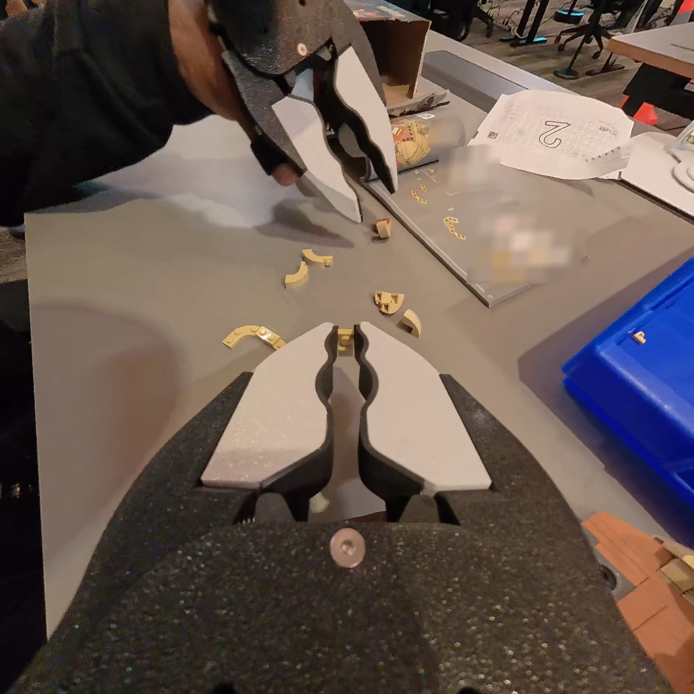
Which is further off, point x=435, y=498 or point x=317, y=45? point x=317, y=45
Distance of point x=58, y=413 from the lens, in metres? 0.17 m
From the viewpoint of this shot, is point x=543, y=432 under 0.1 m away? no
Distance of point x=484, y=482 from the lens, in metres? 0.06 m
Identify whichever of point x=599, y=358 and point x=35, y=242 lies farther from the camera. point x=35, y=242
Measure point x=58, y=413 to point x=435, y=498, straight line. I need it in metres. 0.22 m
